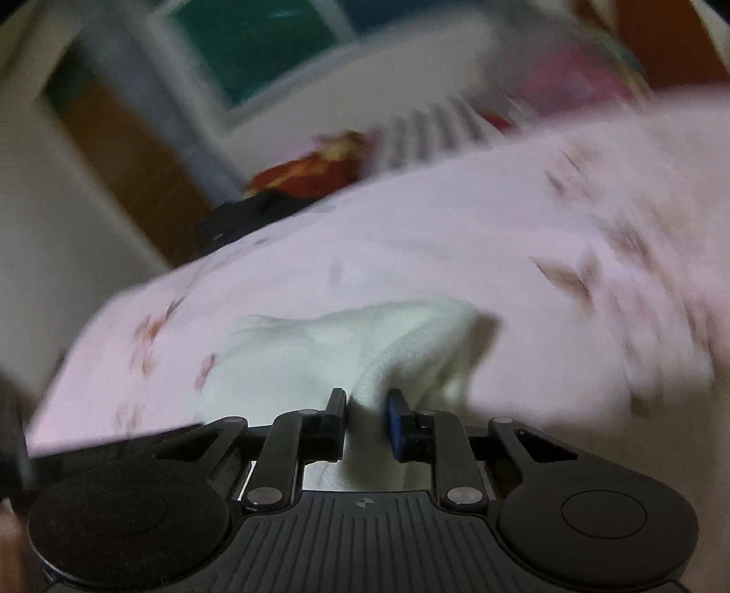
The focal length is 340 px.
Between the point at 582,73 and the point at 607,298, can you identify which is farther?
the point at 582,73

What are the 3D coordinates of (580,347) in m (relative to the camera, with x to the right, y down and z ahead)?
(0.120, 0.018, 0.162)

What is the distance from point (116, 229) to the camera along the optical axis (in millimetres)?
2035

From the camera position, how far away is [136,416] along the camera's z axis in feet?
1.04

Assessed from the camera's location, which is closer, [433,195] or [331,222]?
[433,195]

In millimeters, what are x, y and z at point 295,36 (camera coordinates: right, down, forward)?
(-356, -1415, 1252)

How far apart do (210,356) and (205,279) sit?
0.584ft

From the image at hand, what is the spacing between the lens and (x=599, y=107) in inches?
26.84

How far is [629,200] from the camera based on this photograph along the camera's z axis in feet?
0.65

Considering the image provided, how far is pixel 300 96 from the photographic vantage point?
4.819 feet

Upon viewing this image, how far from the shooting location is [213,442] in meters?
0.07

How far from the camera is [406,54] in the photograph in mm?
1260

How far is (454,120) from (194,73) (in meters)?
1.45

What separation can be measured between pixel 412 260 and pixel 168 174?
218.8 centimetres

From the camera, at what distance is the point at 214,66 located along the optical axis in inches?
53.07

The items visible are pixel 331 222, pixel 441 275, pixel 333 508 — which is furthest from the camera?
pixel 331 222

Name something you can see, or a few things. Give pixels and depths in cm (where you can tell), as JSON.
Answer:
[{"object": "bed", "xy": [456, 237], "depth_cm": 26.4}, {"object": "cloth", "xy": [329, 347]}, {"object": "window", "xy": [256, 50]}]

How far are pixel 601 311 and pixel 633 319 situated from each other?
0.02 m
